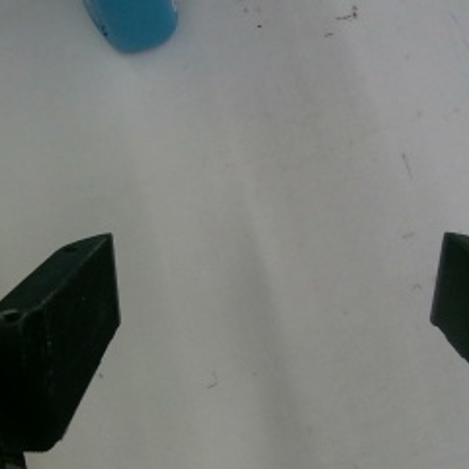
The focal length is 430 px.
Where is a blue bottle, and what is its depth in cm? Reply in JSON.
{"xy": [135, 24], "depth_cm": 22.0}
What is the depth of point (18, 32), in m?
0.250
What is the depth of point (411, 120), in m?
0.237
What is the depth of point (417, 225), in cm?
22.7
